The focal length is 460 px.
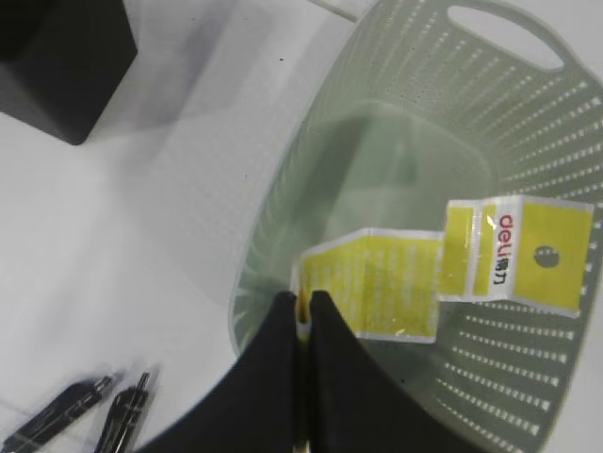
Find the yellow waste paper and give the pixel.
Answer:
[452, 265]

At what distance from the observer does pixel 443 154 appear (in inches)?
12.40

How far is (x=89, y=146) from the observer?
27.9cm

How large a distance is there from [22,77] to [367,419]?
20.2 centimetres

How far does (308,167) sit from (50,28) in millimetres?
156

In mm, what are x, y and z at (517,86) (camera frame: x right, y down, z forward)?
(122, -70, 266)

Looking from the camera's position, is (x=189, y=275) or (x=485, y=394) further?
(x=189, y=275)

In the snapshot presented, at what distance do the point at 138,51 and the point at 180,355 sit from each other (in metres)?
0.189

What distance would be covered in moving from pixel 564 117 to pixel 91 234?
0.276 metres

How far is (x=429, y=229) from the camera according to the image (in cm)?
30.0

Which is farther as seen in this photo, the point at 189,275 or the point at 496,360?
the point at 189,275

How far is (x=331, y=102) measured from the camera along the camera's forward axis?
0.938 ft

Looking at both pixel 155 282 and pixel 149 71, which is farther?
pixel 149 71

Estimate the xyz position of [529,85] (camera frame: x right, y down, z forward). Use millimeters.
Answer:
(127, -69, 262)

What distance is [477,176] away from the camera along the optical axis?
31.5 centimetres

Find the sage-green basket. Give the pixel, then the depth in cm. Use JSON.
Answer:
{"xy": [396, 57], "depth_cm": 28.2}

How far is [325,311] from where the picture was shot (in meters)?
0.103

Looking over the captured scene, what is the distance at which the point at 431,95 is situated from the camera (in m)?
0.304

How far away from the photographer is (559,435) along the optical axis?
290mm
